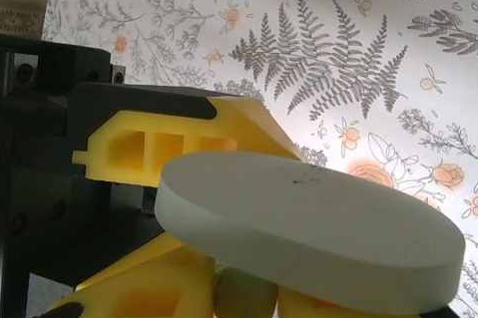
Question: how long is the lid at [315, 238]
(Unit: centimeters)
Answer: 5.3 cm.

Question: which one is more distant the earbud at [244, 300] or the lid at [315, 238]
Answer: The earbud.

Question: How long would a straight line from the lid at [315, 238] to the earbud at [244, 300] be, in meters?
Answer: 0.031 m.

